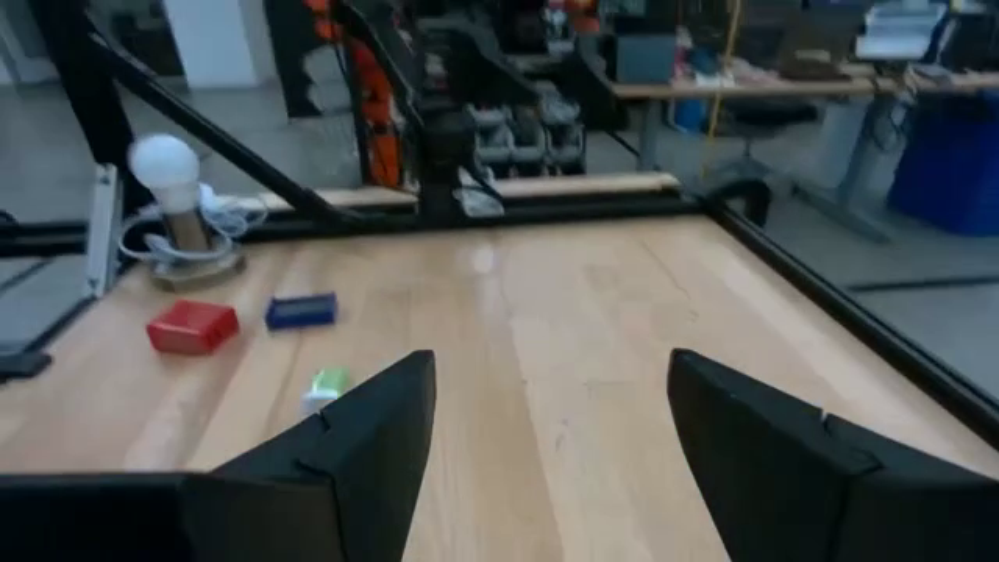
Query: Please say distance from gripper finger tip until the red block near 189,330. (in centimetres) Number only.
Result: 42.0
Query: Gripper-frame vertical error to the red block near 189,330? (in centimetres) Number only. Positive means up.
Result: -13.0
